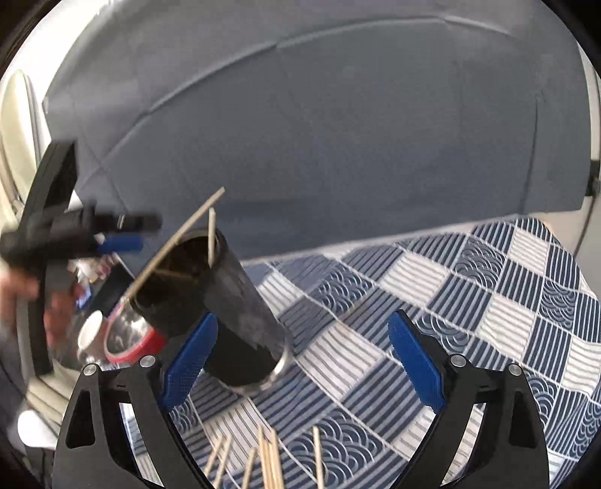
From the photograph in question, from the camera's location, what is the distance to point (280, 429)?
0.188 meters

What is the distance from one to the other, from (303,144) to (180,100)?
7.38 inches

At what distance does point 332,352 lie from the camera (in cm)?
24.6

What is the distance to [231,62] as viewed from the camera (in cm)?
20.3

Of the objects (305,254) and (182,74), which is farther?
(305,254)

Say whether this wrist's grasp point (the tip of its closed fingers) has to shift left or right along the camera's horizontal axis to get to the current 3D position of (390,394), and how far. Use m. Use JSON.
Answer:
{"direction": "right", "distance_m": 0.089}

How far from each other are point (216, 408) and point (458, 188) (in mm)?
443

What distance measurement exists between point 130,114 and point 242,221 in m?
0.273

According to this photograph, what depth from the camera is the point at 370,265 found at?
0.328 metres

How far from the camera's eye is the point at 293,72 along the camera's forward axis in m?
0.209

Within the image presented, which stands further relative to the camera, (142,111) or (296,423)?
(142,111)

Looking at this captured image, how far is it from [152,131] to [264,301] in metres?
0.304

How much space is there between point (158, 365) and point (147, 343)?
27.6cm

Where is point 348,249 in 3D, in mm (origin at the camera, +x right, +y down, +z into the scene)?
(77, -1, 366)

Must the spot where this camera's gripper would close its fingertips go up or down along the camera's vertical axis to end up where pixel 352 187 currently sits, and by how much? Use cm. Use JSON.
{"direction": "up", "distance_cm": 12.3}

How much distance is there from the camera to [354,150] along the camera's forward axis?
26.8 centimetres

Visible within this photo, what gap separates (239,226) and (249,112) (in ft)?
0.614

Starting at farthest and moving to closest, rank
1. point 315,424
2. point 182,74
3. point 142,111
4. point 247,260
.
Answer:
point 247,260 → point 142,111 → point 182,74 → point 315,424

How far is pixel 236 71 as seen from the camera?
0.211 meters

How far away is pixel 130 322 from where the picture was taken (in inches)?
13.68

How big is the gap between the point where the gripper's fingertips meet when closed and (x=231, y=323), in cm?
7.7

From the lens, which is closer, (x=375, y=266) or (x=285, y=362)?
(x=285, y=362)

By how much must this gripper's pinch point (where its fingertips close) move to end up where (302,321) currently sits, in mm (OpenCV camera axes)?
(2, 57, 165)

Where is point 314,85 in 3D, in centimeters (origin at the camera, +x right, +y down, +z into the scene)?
(1.7, -19.1, 21.8)

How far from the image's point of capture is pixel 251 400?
0.224 m

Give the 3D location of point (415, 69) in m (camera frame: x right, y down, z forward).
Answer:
(0.134, -0.211, 0.181)

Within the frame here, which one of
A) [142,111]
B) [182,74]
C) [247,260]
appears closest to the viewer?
[182,74]
